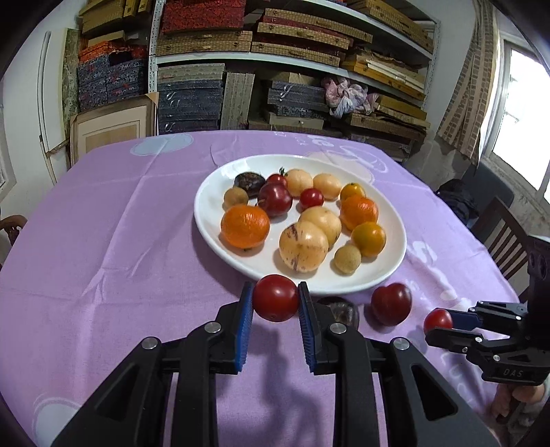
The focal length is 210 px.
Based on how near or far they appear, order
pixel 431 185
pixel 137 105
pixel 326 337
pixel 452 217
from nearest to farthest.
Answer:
1. pixel 326 337
2. pixel 452 217
3. pixel 137 105
4. pixel 431 185

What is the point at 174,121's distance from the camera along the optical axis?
1.04 metres

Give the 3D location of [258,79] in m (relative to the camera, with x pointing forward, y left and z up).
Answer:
(1.096, 0.113, 0.991)

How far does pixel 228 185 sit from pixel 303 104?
112.5cm

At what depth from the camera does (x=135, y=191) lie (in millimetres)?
275

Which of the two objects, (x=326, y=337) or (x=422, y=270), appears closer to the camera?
(x=326, y=337)

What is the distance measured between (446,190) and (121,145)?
5.238 feet

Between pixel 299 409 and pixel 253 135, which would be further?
pixel 253 135

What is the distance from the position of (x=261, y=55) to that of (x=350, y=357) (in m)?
1.30

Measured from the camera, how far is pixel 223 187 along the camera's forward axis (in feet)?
0.87

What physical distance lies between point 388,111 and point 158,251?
4.866 feet

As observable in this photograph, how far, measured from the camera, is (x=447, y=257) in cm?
26.3

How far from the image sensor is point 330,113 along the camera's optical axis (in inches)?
43.61

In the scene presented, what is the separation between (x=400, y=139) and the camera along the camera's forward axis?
1276 millimetres

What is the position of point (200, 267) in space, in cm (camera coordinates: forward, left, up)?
(19.7, 7.4, -3.3)

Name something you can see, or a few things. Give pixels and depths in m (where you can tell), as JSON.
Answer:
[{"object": "red cherry tomato", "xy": [276, 298], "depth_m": 0.109}, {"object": "white oval plate", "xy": [213, 220], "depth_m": 0.223}, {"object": "wooden chair", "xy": [502, 241]}]

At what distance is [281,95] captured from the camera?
1.05 meters

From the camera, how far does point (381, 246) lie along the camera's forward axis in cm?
20.6
